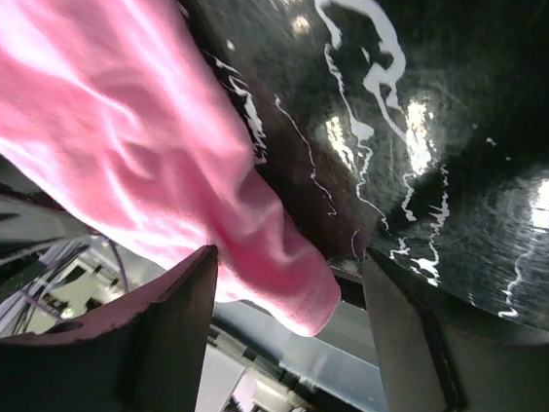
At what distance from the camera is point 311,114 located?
0.11 meters

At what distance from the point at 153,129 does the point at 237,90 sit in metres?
0.03

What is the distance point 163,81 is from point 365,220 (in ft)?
0.28

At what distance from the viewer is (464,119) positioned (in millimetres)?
84

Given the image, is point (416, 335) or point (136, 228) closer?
point (416, 335)

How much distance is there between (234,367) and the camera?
7.514ft

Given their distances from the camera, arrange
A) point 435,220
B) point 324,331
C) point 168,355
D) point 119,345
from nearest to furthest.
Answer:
point 119,345 → point 168,355 → point 435,220 → point 324,331

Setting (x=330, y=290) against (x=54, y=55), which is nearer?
(x=54, y=55)

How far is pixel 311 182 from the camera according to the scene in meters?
0.14

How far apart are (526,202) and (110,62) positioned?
120 mm

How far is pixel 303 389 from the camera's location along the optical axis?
0.91 meters

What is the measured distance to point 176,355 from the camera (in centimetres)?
9.9

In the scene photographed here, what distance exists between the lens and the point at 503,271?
122 mm

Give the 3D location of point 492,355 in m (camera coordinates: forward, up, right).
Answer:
(0.052, -0.021, 0.030)

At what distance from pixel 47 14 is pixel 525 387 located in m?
0.13

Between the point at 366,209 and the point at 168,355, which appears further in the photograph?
the point at 366,209

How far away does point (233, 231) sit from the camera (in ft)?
0.49

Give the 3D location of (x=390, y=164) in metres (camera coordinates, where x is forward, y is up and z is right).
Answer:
(0.110, 0.012, 0.034)

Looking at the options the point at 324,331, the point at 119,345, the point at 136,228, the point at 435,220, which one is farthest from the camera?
the point at 324,331

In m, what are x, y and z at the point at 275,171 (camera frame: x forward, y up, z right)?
(0.150, 0.013, 0.001)

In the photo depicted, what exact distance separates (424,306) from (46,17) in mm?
118

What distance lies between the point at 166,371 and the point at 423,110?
0.285 feet

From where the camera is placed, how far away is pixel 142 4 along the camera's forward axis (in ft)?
0.32
